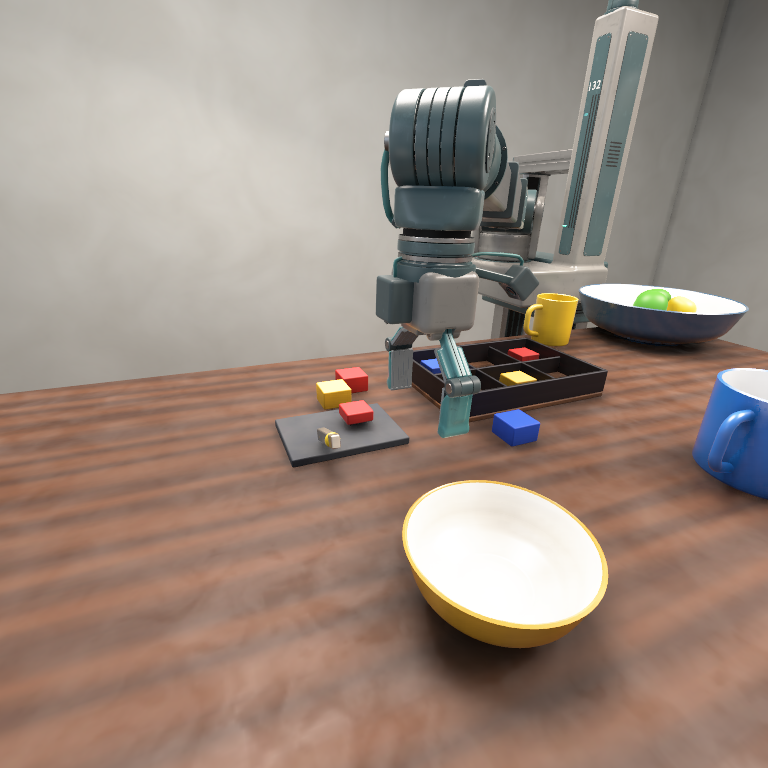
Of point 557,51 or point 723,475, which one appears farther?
point 557,51

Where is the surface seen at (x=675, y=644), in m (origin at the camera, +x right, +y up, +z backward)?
(0.192, -0.172, -0.279)

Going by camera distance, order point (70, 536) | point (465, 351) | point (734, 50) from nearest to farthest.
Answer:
1. point (70, 536)
2. point (465, 351)
3. point (734, 50)

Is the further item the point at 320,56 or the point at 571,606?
the point at 320,56

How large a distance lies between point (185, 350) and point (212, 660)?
2293mm

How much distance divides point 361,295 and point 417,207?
231.4 centimetres

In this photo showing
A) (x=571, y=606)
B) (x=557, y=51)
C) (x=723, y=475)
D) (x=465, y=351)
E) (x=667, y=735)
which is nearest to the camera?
(x=667, y=735)

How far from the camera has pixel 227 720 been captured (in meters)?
0.23

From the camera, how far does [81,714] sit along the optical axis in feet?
0.76

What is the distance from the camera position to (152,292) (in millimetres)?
2140

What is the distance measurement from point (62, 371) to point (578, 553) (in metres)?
2.52

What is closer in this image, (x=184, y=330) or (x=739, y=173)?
(x=184, y=330)

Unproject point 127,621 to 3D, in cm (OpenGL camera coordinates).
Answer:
(-17.2, -15.9, -28.4)

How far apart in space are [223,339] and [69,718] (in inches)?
90.35

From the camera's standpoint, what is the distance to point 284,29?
1.96 m

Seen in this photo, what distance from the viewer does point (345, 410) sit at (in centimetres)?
51.0

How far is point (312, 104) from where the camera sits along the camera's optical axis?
2.12 metres

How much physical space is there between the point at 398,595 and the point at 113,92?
235.5 cm

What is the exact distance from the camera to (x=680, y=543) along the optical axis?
14.36 inches

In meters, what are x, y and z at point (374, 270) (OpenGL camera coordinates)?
(-0.058, 0.689, -2.569)

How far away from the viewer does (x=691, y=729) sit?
0.23m

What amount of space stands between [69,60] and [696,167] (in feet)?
12.87

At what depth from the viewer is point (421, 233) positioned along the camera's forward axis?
1.076ft
